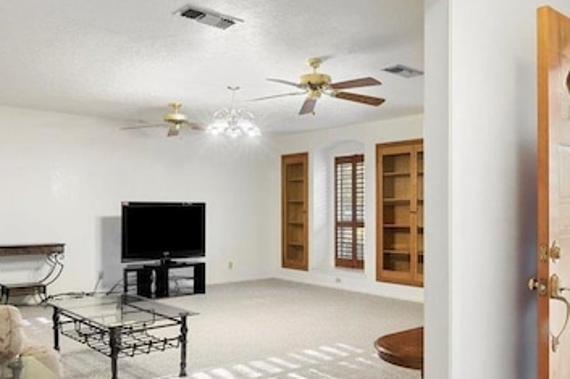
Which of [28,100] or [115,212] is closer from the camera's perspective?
[28,100]

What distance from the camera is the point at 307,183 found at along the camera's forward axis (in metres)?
8.71

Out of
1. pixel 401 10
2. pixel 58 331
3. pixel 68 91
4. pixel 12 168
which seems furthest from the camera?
pixel 12 168

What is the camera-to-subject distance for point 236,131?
18.9 ft

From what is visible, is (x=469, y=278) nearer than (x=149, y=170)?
Yes

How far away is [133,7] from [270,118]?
402cm

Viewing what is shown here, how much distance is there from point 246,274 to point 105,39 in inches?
219

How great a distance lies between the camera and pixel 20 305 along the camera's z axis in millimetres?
6623

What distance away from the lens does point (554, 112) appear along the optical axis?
2115mm

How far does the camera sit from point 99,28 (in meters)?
3.84

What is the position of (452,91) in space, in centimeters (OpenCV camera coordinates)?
(64, -37, 207)

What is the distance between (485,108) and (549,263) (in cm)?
67

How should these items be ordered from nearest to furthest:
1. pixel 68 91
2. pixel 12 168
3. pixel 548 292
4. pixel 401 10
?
pixel 548 292
pixel 401 10
pixel 68 91
pixel 12 168

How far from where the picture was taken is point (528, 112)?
8.18ft

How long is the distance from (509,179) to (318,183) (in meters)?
6.40

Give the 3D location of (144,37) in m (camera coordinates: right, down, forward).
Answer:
(-1.01, -1.09, 4.03)

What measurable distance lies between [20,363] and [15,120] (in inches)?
210

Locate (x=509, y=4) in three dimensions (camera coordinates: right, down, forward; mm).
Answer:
(987, -813, 2407)

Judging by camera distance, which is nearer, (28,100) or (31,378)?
(31,378)

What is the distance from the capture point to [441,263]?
207 cm

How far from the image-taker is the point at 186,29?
3.84m

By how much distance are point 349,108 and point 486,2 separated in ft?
14.4

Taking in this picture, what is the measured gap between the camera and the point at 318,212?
875 cm
